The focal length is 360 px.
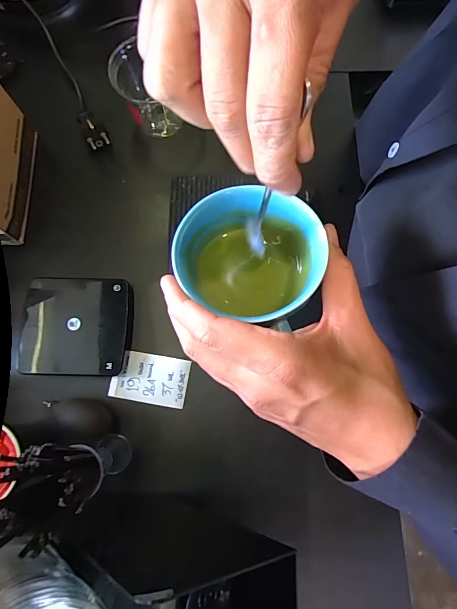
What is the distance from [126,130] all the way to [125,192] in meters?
0.085

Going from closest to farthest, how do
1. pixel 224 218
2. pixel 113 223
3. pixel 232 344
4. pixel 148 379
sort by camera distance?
pixel 232 344
pixel 224 218
pixel 148 379
pixel 113 223

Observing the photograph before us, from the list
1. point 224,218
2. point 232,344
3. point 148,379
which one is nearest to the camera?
point 232,344

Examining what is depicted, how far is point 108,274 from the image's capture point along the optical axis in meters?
0.462

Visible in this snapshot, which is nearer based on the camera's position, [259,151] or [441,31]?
[259,151]

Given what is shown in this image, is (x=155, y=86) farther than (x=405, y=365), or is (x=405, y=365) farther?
(x=405, y=365)

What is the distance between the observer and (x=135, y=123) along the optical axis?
49.6cm

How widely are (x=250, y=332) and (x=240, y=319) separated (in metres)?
0.012

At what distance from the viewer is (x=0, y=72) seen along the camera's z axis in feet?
1.818

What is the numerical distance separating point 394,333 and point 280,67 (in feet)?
0.879

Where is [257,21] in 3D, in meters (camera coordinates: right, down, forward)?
(0.009, -0.092, 0.117)

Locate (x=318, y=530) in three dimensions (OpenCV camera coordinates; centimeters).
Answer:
(10.2, 25.6, 40.8)

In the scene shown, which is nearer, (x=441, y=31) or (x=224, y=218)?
(x=224, y=218)

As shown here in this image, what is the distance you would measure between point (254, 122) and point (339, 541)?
446 millimetres

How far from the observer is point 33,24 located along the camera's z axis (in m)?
0.515

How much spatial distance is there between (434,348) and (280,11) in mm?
260

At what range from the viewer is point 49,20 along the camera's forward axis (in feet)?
1.706

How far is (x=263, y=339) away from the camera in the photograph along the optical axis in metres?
0.192

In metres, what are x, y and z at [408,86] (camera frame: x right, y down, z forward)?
(0.176, -0.214, 0.353)

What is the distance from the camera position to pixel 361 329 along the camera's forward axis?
0.212m

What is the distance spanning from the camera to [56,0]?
1.692ft

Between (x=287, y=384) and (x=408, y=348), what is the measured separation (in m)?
0.178

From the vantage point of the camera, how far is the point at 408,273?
0.286 meters
